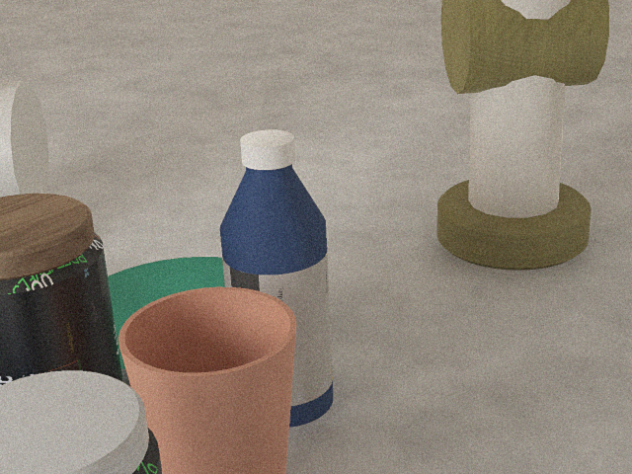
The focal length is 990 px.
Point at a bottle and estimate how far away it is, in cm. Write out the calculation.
Position in the image: (283, 260)
Opposite edges: (224, 281), (328, 276)
Span in pixels = √((328 - 224)² + (281 - 276)²) = 104 px
Real span ≈ 6.0 cm
Depth = focal length × real span / span in pixels = 990 × 6.0 / 104 = 57.1 cm
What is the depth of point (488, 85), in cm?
72.9
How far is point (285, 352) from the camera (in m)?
0.462
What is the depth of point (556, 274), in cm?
75.9
